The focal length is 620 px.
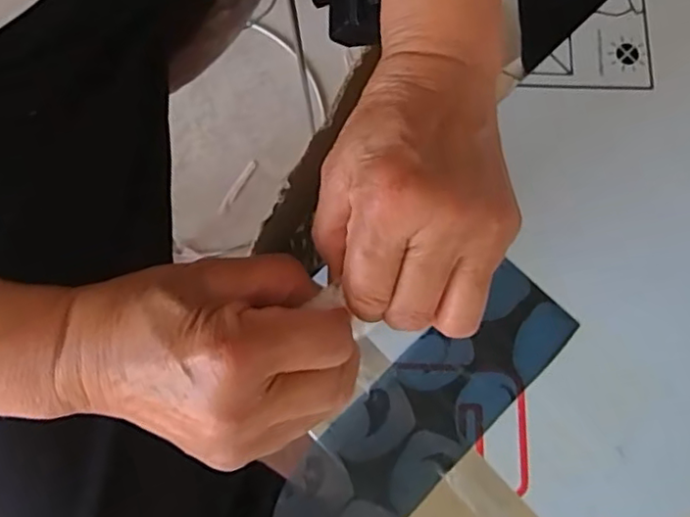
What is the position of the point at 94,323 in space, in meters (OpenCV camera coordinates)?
(-0.093, 0.023, 0.235)

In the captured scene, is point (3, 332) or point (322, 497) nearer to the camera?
point (3, 332)

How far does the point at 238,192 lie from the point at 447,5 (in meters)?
0.61

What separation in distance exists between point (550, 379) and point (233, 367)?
199mm

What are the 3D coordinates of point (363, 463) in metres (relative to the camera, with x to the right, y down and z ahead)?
(0.010, 0.108, 0.333)

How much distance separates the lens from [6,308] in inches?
9.17

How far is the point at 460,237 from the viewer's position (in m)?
0.23

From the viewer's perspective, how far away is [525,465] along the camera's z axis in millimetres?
331

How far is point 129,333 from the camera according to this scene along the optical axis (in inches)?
9.11

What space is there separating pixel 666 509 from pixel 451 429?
11.9 cm

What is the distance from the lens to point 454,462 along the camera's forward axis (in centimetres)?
33.1

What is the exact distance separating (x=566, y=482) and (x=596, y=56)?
25.0cm

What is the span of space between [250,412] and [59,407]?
8.2cm

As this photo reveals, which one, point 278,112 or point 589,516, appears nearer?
point 589,516

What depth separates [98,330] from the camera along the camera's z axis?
235 mm

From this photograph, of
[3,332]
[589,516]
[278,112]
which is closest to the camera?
[3,332]

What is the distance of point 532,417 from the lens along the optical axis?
0.34m

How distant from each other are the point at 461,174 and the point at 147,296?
0.13 metres

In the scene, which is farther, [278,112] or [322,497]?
[278,112]

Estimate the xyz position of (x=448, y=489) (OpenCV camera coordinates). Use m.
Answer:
(0.055, 0.120, 0.329)

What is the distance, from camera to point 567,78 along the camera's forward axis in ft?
1.21

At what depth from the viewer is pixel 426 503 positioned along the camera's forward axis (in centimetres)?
32.8

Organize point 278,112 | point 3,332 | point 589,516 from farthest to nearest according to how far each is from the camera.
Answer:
point 278,112 > point 589,516 > point 3,332
